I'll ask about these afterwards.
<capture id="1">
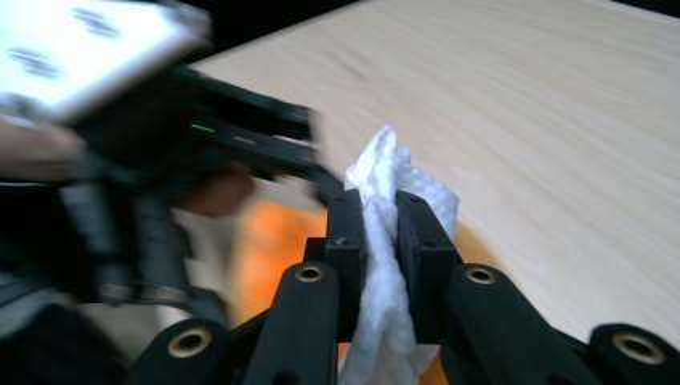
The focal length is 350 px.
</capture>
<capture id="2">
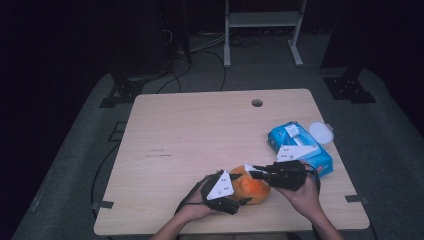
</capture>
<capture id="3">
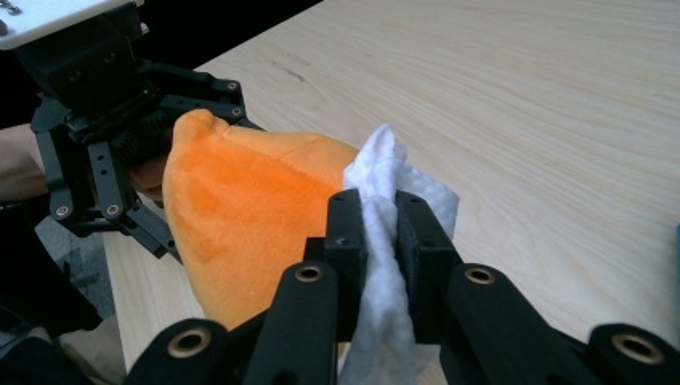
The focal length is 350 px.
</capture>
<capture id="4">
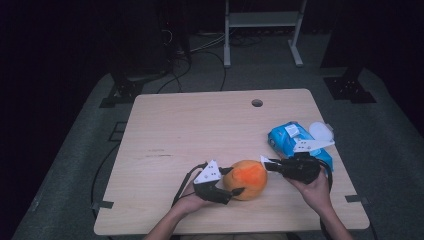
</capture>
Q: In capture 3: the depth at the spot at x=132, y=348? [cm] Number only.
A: 23.1
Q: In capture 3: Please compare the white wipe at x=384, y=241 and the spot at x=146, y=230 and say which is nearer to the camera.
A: white wipe at x=384, y=241
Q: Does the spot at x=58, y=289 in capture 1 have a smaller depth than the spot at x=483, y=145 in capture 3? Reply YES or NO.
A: NO
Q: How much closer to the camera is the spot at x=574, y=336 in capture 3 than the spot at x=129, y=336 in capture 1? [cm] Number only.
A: 13.8
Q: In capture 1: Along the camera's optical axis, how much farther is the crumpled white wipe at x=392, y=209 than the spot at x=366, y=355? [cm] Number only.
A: 2.4
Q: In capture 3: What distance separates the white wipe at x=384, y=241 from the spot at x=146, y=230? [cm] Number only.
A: 12.3
